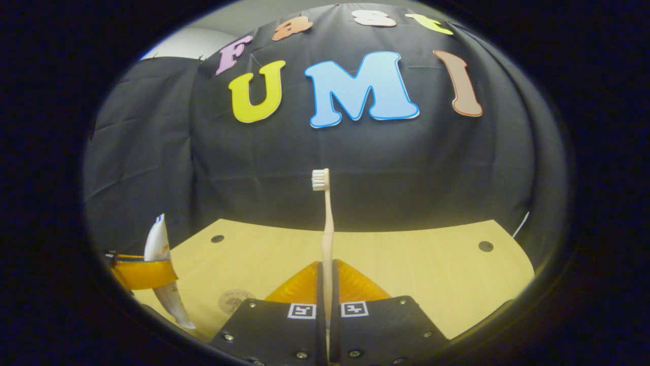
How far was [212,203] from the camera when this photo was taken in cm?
78.7

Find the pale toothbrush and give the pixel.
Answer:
(326,223)

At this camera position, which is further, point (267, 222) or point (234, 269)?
point (267, 222)

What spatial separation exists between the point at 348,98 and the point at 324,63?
8.26 inches

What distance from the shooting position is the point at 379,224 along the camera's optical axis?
549 mm

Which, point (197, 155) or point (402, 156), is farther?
point (197, 155)

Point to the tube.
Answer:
(157, 245)

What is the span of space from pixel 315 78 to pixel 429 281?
0.772 metres

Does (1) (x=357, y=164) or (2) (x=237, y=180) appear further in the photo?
(2) (x=237, y=180)

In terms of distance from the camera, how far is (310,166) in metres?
0.568

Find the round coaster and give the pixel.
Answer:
(232, 300)

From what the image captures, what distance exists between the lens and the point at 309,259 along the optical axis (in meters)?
0.399

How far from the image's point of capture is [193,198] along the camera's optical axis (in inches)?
28.02

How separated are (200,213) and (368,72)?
113.6 cm

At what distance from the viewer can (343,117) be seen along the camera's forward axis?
0.487 meters

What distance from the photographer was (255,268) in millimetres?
357

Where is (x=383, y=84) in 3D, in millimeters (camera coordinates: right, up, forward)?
(188, 378, 410)

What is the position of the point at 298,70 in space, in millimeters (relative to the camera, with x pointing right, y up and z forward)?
(-110, 527, 487)

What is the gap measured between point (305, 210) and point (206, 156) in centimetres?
66.4

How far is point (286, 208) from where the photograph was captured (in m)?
0.644
